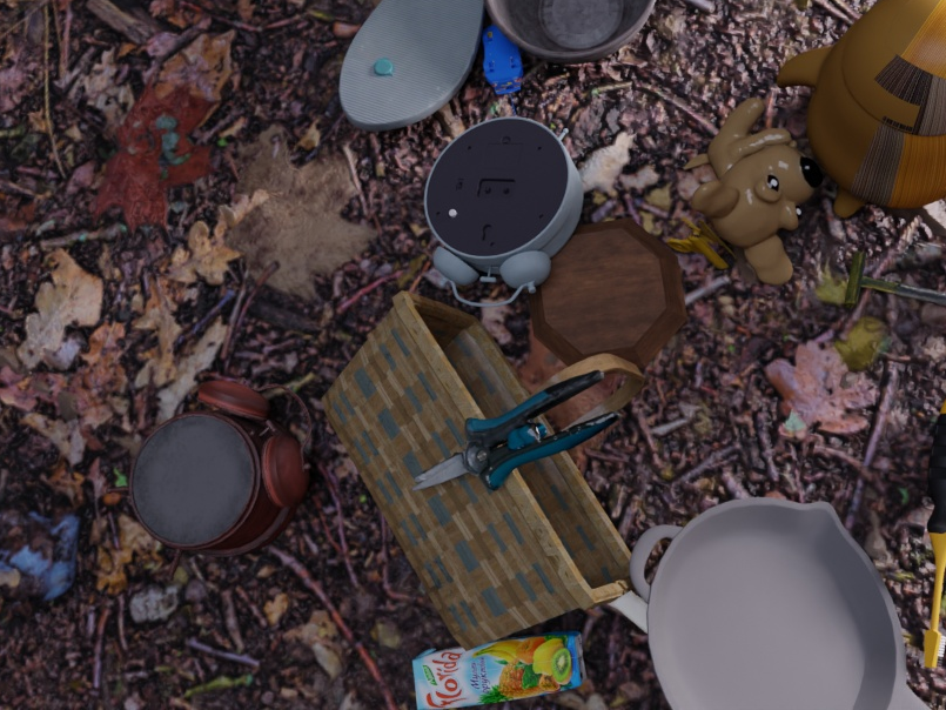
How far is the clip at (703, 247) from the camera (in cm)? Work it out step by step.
Endpoints: (666, 240), (729, 268)
Physical span ≈ 5.4 cm
Span in pixels = √((729 − 666)² + (268 − 240)²) = 69 px
Focal length ≈ 1080 px
Depth = focal length × physical span ÷ span in pixels = 1080 × 5.4 ÷ 69 = 84.5 cm
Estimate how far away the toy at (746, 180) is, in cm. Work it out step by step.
Endpoints: (686, 165), (792, 277)
Physical span ≈ 11.9 cm
Span in pixels = √((792 − 686)² + (277 − 165)²) = 154 px
Depth = focal length × physical span ÷ span in pixels = 1080 × 11.9 ÷ 154 = 83.5 cm
